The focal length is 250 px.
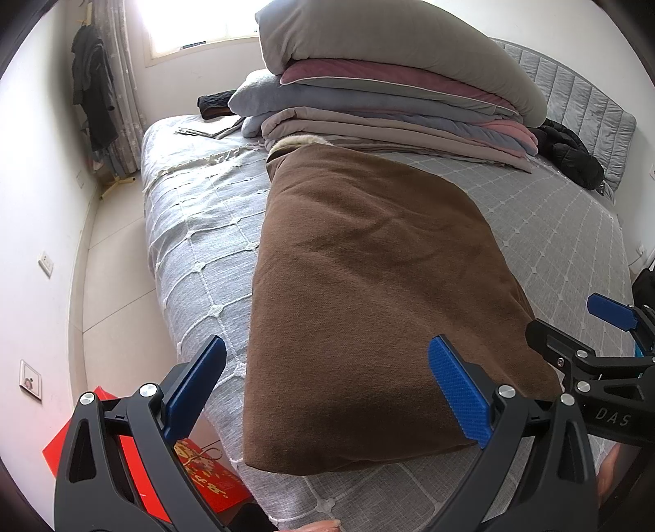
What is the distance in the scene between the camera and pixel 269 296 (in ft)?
0.596

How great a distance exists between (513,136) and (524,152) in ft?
0.267

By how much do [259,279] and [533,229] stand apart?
0.558 metres

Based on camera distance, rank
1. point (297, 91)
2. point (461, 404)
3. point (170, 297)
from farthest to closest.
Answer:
1. point (297, 91)
2. point (170, 297)
3. point (461, 404)

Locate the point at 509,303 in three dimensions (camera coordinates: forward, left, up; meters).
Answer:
(0.192, -0.172, -0.033)

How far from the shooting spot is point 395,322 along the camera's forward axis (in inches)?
6.77

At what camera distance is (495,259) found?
0.743 ft

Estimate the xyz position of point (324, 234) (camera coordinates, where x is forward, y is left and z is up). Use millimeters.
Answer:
(217, 2, 29)

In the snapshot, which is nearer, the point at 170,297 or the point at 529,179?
the point at 170,297

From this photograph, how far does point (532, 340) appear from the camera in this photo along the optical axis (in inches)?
4.58

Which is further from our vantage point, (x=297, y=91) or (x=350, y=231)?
(x=297, y=91)

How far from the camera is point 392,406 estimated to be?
0.130 meters

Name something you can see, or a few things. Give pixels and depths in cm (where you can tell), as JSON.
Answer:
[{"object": "black jacket", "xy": [573, 155]}, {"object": "grey checked bed", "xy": [197, 229], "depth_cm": 34.8}, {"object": "pillow", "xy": [389, 86], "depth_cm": 49.1}, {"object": "large brown garment", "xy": [369, 294], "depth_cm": 18.6}, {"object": "red bag", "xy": [197, 475]}, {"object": "cream fleece collar", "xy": [299, 143]}]

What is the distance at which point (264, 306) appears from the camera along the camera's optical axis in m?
0.179

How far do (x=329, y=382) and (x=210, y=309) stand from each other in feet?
0.567

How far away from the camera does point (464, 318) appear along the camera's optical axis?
0.191 meters

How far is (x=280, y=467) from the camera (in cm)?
11.3

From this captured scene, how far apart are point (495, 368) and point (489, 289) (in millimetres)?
81
